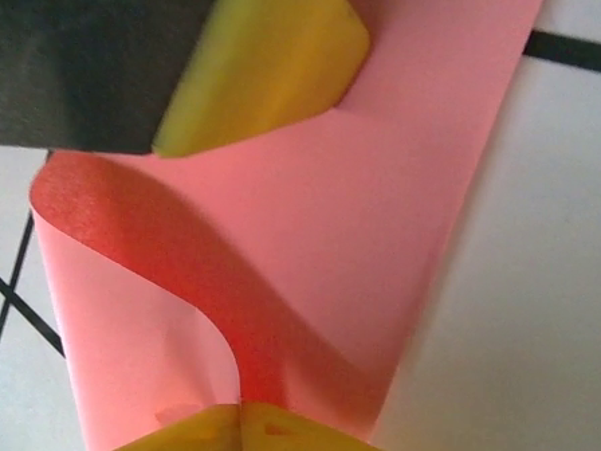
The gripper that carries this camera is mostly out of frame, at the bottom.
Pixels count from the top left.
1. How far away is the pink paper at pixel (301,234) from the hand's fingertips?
Around 3.7cm.
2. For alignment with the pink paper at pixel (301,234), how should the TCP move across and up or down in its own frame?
Right: 1.2cm, up: 2.8cm.
